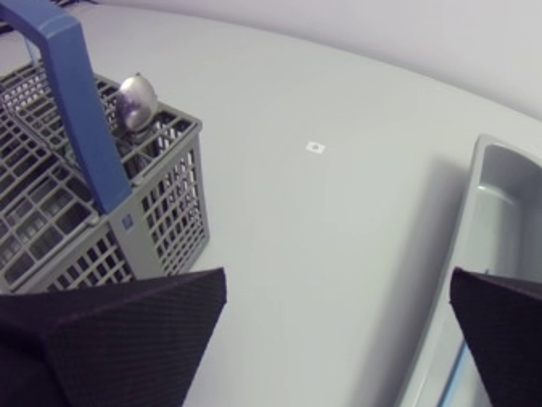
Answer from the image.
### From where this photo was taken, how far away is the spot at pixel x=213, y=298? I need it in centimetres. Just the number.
9.7

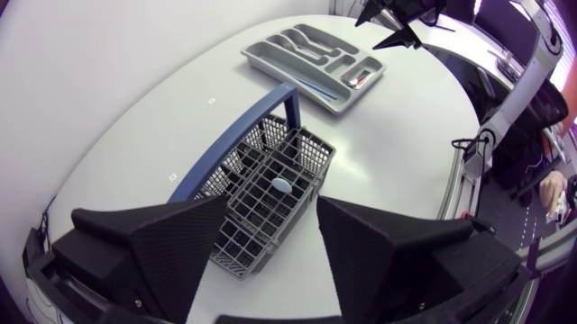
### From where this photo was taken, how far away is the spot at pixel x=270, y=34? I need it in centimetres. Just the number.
60.2

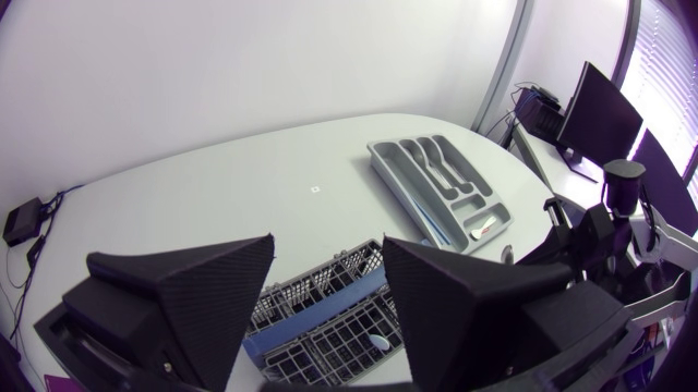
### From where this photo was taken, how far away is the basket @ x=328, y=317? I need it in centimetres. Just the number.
17.0

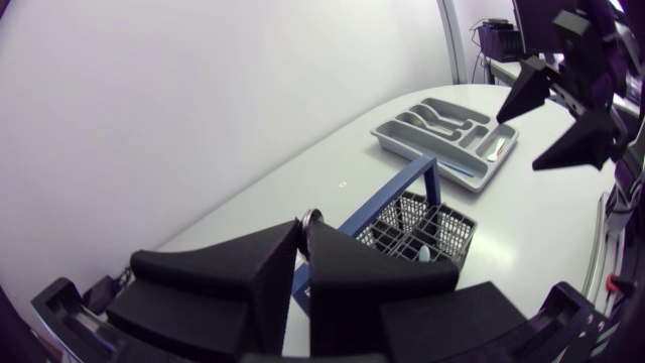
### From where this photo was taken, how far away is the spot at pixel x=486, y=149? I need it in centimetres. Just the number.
45.6

